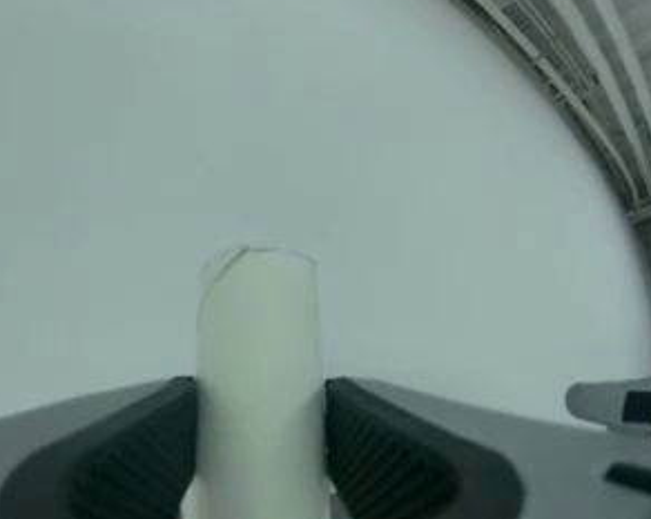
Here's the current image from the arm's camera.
direct distance the old roll seen at 261,413–the surface at 246,228: 22.3 cm
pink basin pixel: not in view
point-to-point distance the surface at 533,257–the surface at 493,188: 20.1 cm
the surface at 498,3–the surface at 484,30 distance: 16.1 cm
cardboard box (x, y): cardboard box not visible
